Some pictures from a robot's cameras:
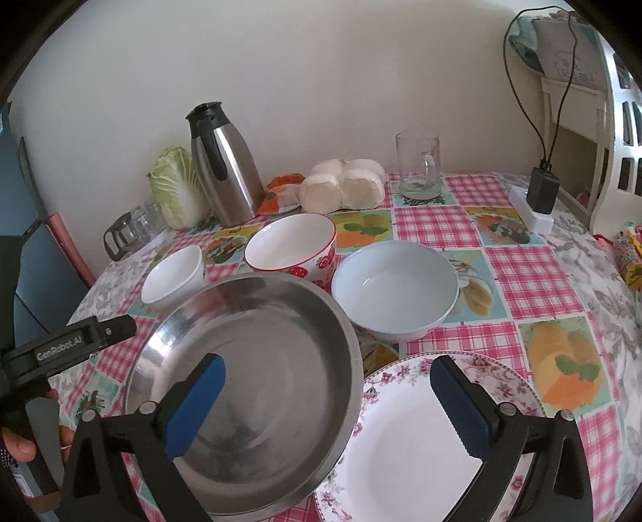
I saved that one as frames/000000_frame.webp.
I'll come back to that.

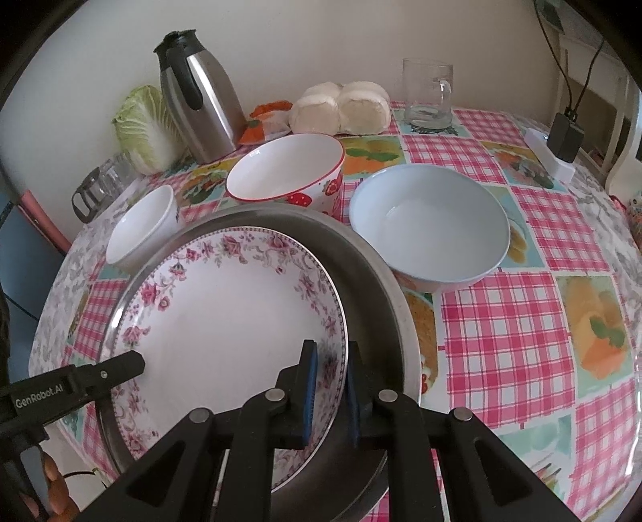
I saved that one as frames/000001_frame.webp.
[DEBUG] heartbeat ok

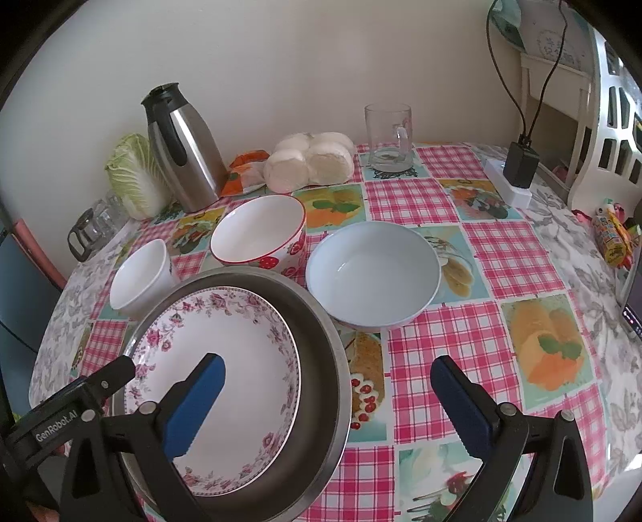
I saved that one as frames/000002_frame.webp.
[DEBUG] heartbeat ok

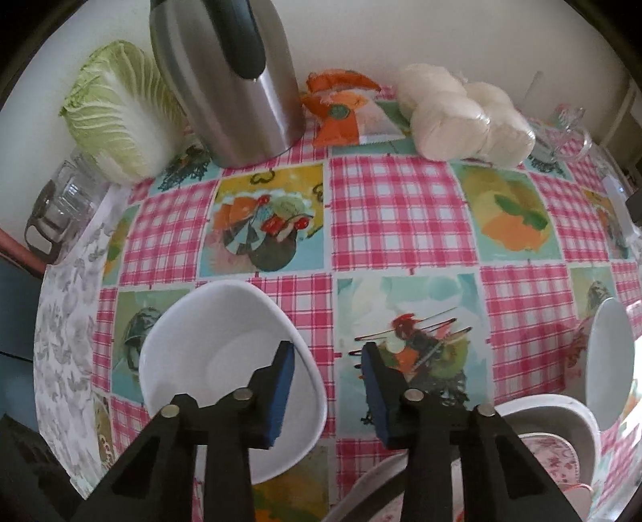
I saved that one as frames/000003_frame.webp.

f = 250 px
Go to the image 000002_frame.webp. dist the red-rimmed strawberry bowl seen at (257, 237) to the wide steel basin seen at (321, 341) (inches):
7.3
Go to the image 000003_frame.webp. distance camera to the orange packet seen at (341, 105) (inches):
7.7
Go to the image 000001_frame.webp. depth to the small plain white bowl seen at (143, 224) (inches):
10.2
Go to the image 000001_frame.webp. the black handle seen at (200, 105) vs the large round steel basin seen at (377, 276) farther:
black handle
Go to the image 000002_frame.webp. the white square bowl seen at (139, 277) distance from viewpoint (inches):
11.8
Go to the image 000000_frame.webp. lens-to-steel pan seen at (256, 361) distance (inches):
8.3
